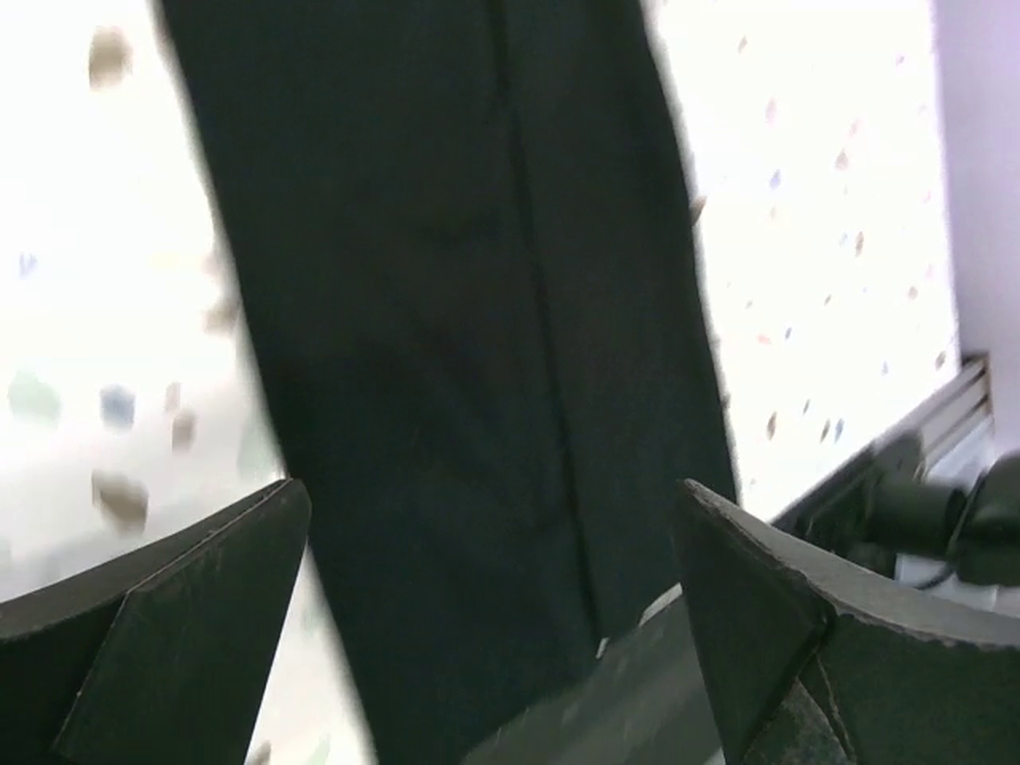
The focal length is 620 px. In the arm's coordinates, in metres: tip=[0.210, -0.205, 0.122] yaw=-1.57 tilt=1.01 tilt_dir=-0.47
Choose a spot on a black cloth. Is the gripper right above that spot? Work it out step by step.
Black cloth: at (451, 195)
Where the gripper would land: (332, 454)
Error right in the picture ≈ 0.043 m
Error up in the picture ≈ 0.104 m
Picture right, in the arm's axes = (cos(yaw), sin(yaw)) = (cos(-1.57), sin(-1.57)) = (0.001, -1.000)
Picture up, in the arm's axes = (-sin(yaw), cos(yaw)) = (1.000, 0.001)
Move = error right · picture right + error up · picture up = 0.043 · (0.001, -1.000) + 0.104 · (1.000, 0.001) = (0.104, -0.043) m
Target = tip + move = (0.210, -0.205) + (0.104, -0.043) = (0.314, -0.248) m
Length of the move = √(0.104² + (-0.043)²) = 0.113 m
Lined up (within 0.02 m)? 0.113 ≥ 0.02, so no
